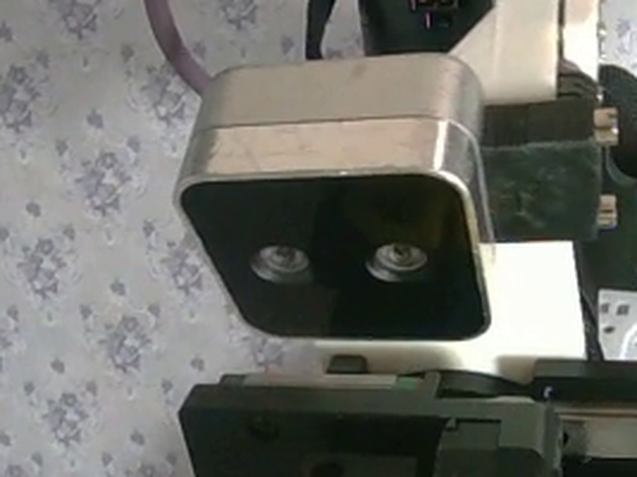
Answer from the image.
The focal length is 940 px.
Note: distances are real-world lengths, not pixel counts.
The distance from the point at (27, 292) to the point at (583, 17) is 66 centimetres.
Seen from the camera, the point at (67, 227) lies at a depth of 73 centimetres.
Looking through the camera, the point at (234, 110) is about 13 centimetres away.
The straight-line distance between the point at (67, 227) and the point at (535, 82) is 63 centimetres.
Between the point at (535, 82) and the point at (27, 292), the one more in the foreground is the point at (535, 82).
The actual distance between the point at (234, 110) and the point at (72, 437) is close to 69 centimetres.
